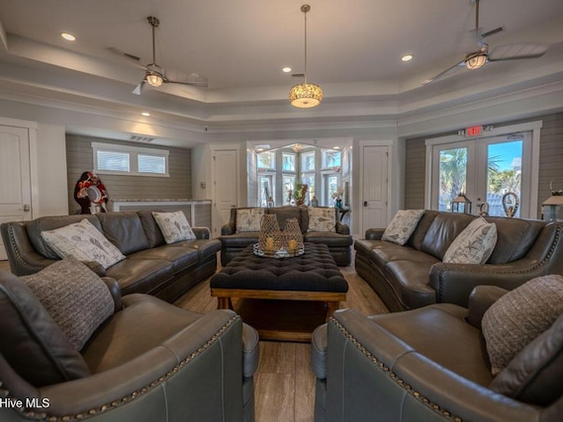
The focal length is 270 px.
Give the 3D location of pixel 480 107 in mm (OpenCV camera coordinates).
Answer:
(3584, -1877, 4960)

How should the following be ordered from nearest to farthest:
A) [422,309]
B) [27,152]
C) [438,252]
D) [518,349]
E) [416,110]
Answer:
1. [518,349]
2. [422,309]
3. [438,252]
4. [27,152]
5. [416,110]

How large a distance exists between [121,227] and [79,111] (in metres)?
3.31

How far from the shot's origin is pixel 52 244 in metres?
2.09

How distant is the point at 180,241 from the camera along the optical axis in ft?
11.7

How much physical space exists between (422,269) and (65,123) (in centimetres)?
598

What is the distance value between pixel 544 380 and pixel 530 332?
28 cm

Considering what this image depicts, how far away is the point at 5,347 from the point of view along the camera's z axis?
620 mm

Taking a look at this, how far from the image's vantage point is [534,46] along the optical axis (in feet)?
9.47

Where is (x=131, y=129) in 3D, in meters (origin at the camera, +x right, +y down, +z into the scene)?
(-3.09, -1.67, 5.44)

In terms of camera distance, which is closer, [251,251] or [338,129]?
[251,251]

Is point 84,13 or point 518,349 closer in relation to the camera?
point 518,349

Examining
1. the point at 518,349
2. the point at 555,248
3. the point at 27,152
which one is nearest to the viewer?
the point at 518,349

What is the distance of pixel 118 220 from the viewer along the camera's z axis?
9.87 ft

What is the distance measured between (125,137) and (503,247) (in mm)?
6517

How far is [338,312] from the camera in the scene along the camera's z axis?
112cm

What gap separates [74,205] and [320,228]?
16.5 feet

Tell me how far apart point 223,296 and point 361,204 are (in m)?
4.82

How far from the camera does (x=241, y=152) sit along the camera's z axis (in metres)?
6.40

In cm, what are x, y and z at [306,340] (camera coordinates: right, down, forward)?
(19, 99, 206)

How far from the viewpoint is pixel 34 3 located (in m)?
2.95

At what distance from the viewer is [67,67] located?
392 cm
